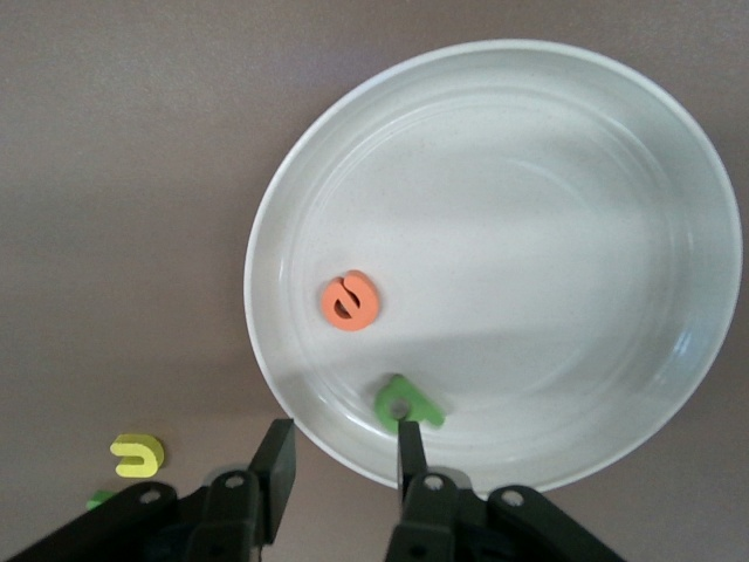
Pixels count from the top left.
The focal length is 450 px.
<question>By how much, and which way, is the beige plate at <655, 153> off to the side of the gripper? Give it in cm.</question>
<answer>11.7 cm right</answer>
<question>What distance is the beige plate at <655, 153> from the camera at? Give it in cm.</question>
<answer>17.0 cm</answer>
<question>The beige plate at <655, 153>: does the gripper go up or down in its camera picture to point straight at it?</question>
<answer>up</answer>
